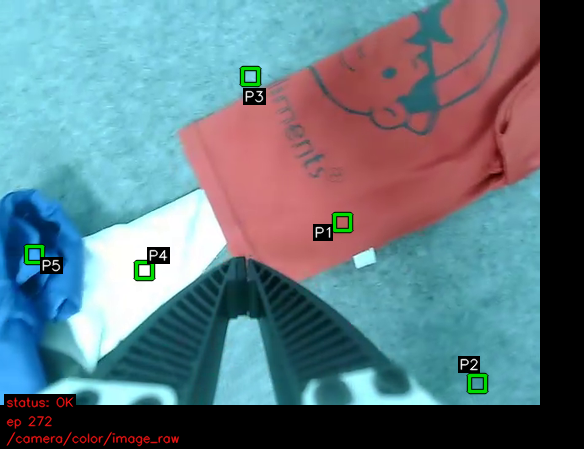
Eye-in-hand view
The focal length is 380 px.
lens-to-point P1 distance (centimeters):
28.3
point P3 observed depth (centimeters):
30.2
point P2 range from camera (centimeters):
26.4
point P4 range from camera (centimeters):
28.8
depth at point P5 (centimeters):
25.8
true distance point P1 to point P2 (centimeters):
14.4
